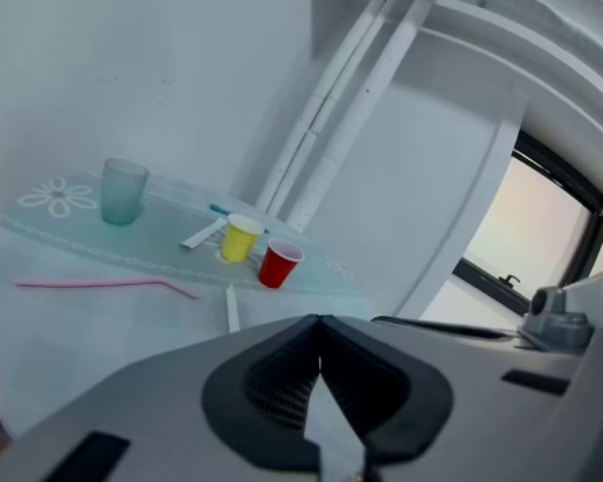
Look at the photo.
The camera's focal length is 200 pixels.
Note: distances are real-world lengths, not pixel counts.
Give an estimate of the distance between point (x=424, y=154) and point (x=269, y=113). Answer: 78.8 centimetres
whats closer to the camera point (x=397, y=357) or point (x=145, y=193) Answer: Point (x=397, y=357)
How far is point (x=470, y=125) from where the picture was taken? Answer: 64.9 centimetres
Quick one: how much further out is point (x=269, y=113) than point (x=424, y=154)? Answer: 18.8 centimetres
